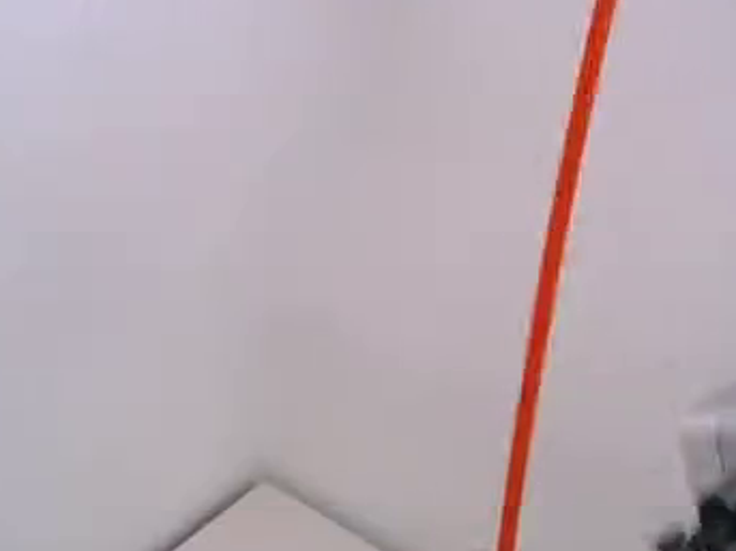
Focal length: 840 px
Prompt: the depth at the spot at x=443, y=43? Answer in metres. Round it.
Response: It's about 0.90 metres away.

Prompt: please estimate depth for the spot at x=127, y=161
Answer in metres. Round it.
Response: Roughly 0.61 metres from the viewpoint.

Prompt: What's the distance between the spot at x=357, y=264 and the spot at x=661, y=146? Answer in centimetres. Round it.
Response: That's roughly 36 centimetres.

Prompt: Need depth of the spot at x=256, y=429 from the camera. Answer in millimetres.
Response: Its depth is about 1027 millimetres.

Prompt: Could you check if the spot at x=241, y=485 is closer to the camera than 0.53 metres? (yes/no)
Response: No.

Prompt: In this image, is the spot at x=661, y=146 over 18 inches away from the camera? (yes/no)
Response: Yes.

